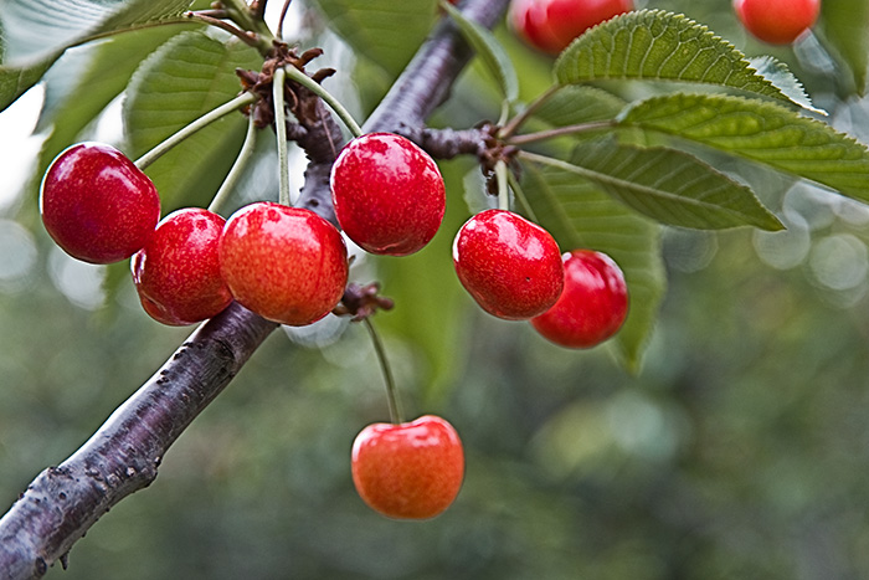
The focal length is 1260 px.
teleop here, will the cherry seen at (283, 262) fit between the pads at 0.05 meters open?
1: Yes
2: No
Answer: 1: Yes
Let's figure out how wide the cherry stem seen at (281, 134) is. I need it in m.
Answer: 0.002 meters
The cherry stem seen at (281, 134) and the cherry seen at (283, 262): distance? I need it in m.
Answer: 0.027 meters
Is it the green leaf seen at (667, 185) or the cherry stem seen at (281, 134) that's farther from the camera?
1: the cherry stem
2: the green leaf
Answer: 2: the green leaf
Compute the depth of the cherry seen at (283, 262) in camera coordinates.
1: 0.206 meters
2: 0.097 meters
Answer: 1: 0.206 meters
